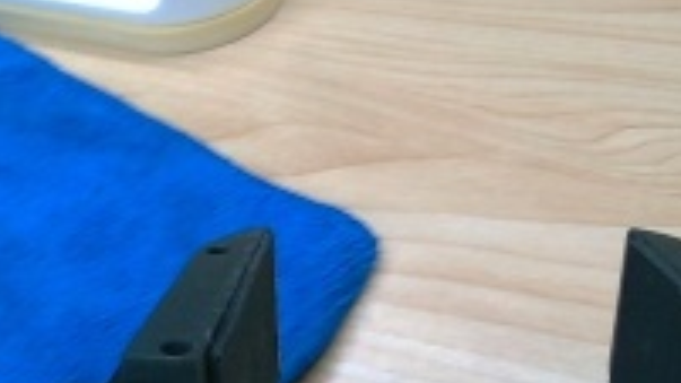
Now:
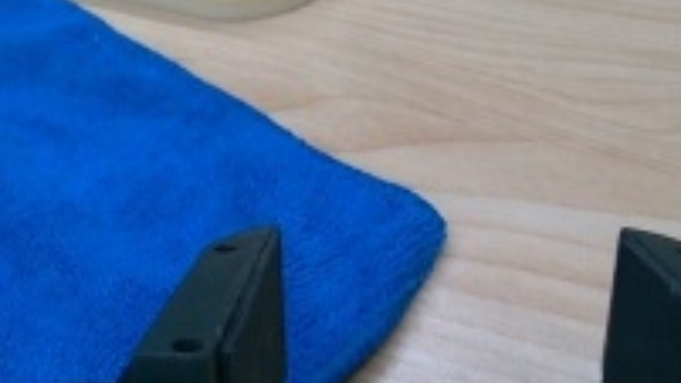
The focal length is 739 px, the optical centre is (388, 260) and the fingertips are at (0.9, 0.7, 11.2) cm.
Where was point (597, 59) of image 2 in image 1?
[525, 74]
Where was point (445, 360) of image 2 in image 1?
[379, 371]
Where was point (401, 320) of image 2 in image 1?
[336, 334]
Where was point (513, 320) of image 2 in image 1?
[444, 329]
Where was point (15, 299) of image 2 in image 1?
out of view
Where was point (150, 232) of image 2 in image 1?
[96, 263]
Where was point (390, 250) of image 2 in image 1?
[324, 268]
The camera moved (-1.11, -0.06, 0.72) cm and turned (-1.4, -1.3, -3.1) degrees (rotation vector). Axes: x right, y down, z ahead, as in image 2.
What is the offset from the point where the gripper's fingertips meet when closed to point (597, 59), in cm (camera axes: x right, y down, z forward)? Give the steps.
Same point in image 1: (525, 74)
Lens distortion: small
With the camera's turn undone = (525, 74) rotated by (1.4, 1.3, 3.1) degrees = (554, 62)
Parallax in x = 554 - 597 = -43 px
Pixels from centre = 554 - 388 = 166 px
Depth = (focal length * move right - pixels from centre * move ahead) / parallax = (739 * (-1.11) - 166 * 0.72) / (-43) = (-820.29 - 119.52) / (-43) = -939.81 / (-43) = 21.9 cm
Right of the camera = (x - centre x) * depth / focal length = (597 - 388) * 21.9 / 739 = 6.2 cm
Down from the camera = (y - centre y) * depth / focal length = (59 - 260) * 21.9 / 739 = -6.0 cm
Offset = (right, down, depth) - fingertips = (6.2, -6.0, 21.9) - (0.9, 0.7, 11.2) = (5.3, -6.7, 10.7) cm
Between the fingers? no
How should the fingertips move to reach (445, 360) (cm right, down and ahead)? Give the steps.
Same point in image 1: (379, 371)
Lens distortion: small
With the camera's turn undone = (379, 371) rotated by (1.4, 1.3, 3.1) degrees = (390, 352)
Parallax in x = 390 - 445 = -55 px
Pixels from centre = 390 - 388 = 2 px
Depth = (focal length * move right - pixels from centre * move ahead) / parallax = (739 * (-1.11) - 2 * 0.72) / (-55) = (-820.29 - 1.44) / (-55) = -821.73 / (-55) = 14.9 cm
Right of the camera = (x - centre x) * depth / focal length = (445 - 388) * 14.9 / 739 = 1.1 cm
Down from the camera = (y - centre y) * depth / focal length = (360 - 260) * 14.9 / 739 = 2.0 cm
Offset = (right, down, depth) - fingertips = (1.1, 2.0, 14.9) - (0.9, 0.7, 11.2) = (0.2, 1.3, 3.7) cm
Between the fingers? no
